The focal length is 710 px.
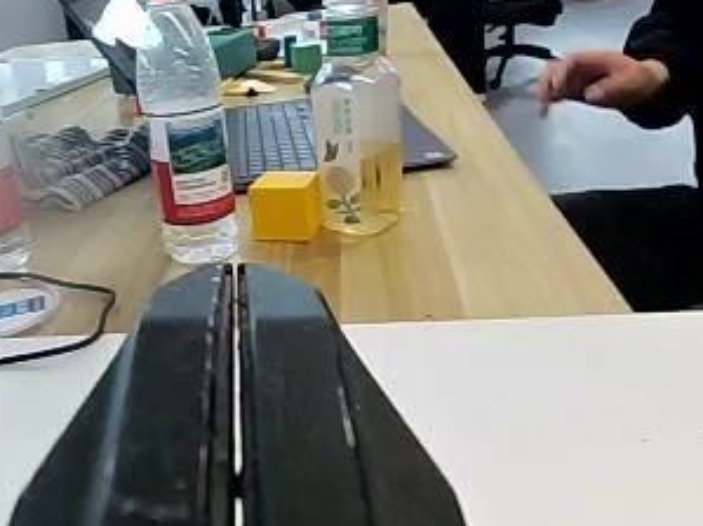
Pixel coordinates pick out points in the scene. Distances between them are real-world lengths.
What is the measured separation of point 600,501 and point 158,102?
0.376 metres

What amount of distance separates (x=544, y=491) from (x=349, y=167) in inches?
12.36

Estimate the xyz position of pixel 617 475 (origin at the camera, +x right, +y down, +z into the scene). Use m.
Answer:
(0.105, 0.086, 0.314)

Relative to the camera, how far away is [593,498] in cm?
30.3

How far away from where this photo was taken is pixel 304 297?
0.277ft

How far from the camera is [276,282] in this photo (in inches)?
3.46

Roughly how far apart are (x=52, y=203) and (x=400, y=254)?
0.383 m

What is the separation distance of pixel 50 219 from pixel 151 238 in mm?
139

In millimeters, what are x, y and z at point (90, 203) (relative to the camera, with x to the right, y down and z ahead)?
(-272, -64, 712)

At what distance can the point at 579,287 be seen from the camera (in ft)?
1.655

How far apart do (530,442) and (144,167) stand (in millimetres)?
594

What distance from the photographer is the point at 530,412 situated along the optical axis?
354mm

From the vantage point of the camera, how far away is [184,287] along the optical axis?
0.277 ft

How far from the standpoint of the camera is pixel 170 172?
20.61 inches

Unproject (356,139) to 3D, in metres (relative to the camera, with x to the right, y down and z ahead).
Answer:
(0.002, -0.095, 0.554)

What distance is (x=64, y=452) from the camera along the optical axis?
0.064 meters

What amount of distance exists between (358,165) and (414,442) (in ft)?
1.641

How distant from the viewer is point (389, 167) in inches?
23.10
